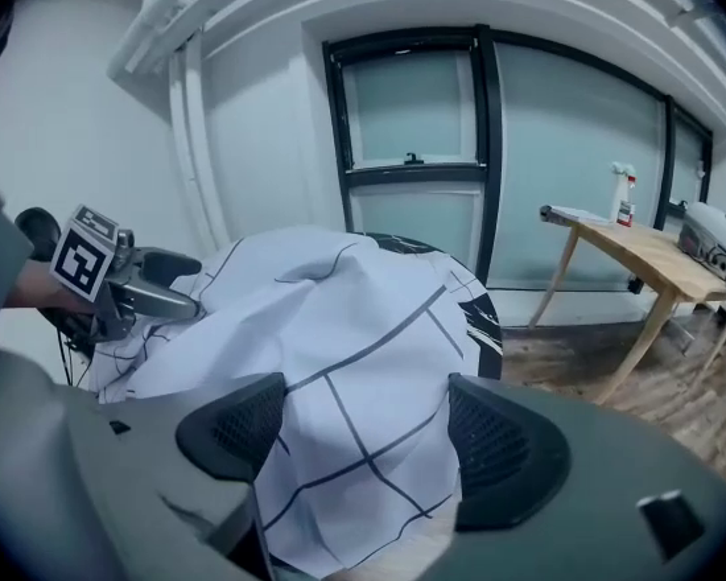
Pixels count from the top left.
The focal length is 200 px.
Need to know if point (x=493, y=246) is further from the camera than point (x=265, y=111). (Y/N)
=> Y
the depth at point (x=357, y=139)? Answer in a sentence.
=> The camera sees point (x=357, y=139) at a depth of 101.0 centimetres.
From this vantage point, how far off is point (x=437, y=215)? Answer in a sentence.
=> In camera coordinates, point (x=437, y=215) has a depth of 114.7 centimetres.
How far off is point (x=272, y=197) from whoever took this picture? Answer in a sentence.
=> In camera coordinates, point (x=272, y=197) has a depth of 100.4 centimetres.
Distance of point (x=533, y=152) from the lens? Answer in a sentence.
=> In camera coordinates, point (x=533, y=152) has a depth of 75.1 centimetres.
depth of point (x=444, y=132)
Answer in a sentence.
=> From the viewpoint of this photo, point (x=444, y=132) is 87.5 centimetres away.
